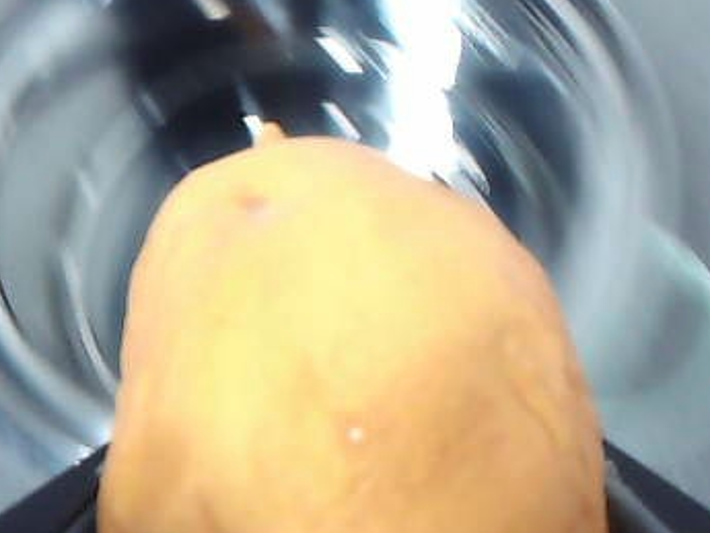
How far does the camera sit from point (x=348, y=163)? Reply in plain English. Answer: That's 10.7 centimeters.
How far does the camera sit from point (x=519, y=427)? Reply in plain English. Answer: That's 8.9 centimeters.
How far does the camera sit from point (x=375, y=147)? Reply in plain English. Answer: That's 39.2 centimeters.
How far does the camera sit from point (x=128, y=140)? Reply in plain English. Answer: That's 36.9 centimeters.
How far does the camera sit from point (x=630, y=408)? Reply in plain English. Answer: That's 40.1 centimeters.
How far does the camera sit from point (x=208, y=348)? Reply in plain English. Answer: That's 9.1 centimeters.
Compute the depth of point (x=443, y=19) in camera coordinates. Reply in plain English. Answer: I'd say 33.9 centimeters.
